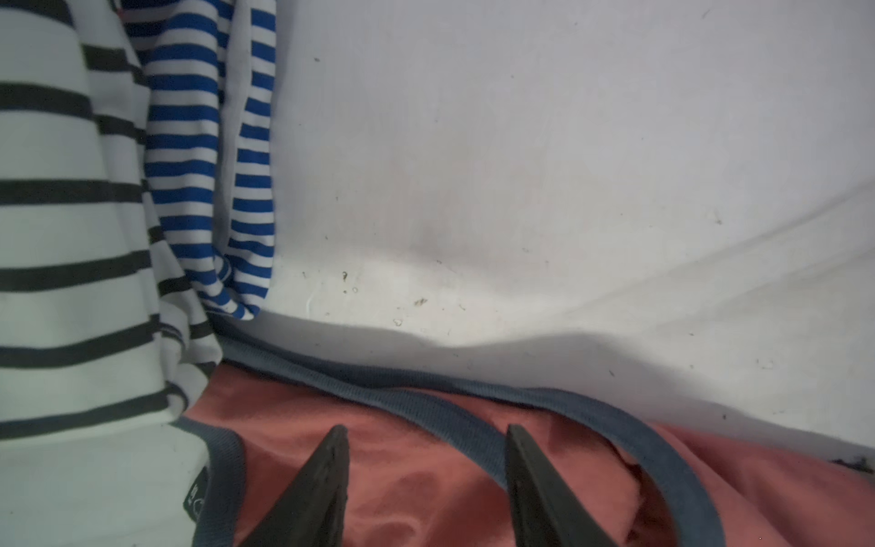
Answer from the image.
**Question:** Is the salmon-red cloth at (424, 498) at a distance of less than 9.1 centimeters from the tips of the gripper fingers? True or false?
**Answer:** True

